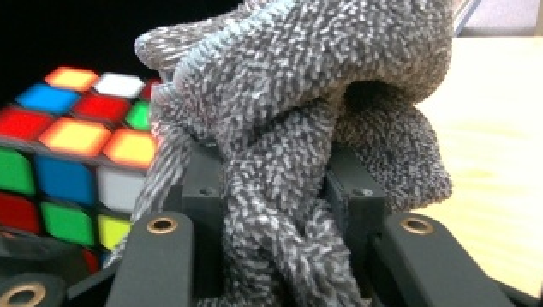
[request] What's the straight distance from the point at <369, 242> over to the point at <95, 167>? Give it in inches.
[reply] 2.8 inches or so.
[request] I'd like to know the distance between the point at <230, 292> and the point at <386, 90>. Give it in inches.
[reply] 2.5 inches or so.
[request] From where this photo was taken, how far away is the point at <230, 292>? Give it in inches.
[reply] It's 3.1 inches away.
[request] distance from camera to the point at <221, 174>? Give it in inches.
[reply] About 3.2 inches from the camera.
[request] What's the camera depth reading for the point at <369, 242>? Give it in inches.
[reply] It's roughly 3.1 inches from the lens.
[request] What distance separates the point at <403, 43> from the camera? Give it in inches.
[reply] Roughly 3.2 inches from the viewpoint.
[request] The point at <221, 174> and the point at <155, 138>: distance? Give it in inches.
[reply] My estimate is 0.9 inches.
